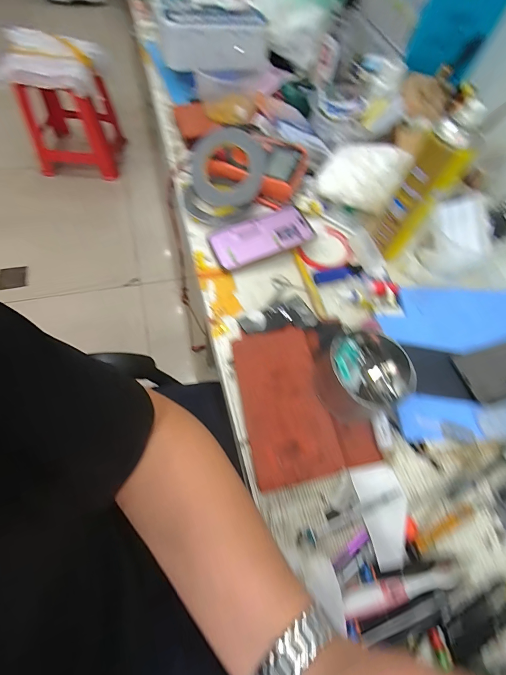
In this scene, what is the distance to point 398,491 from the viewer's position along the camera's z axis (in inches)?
14.50

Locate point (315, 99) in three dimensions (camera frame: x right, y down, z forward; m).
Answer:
(0.122, -0.469, 0.616)

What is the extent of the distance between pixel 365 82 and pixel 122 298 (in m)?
1.119

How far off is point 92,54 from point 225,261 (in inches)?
64.36

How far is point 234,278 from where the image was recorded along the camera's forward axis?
48.7cm

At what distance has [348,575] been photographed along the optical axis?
32.2cm

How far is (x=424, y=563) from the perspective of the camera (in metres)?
0.332

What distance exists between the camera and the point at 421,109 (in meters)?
0.622

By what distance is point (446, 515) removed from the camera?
1.192ft

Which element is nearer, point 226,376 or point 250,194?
point 226,376

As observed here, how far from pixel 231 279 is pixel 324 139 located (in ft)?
1.260

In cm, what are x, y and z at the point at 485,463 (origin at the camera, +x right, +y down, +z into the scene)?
(28.9, 15.6, 39.6)

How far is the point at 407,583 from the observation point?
32.1 cm

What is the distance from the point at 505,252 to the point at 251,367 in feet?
1.516

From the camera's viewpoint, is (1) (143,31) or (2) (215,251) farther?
(1) (143,31)

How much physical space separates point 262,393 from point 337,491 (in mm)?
140

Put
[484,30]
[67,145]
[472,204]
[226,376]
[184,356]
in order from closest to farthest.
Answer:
1. [226,376]
2. [472,204]
3. [484,30]
4. [184,356]
5. [67,145]

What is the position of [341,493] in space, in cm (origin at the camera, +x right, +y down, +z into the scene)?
(10.1, 17.8, 36.6)

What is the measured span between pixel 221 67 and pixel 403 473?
36.71 inches

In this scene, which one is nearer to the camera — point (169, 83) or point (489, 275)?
point (489, 275)

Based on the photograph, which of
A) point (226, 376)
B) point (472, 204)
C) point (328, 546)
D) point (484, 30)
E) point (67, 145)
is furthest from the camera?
point (67, 145)

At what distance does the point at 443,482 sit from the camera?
1.249 feet

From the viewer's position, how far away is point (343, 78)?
699 millimetres
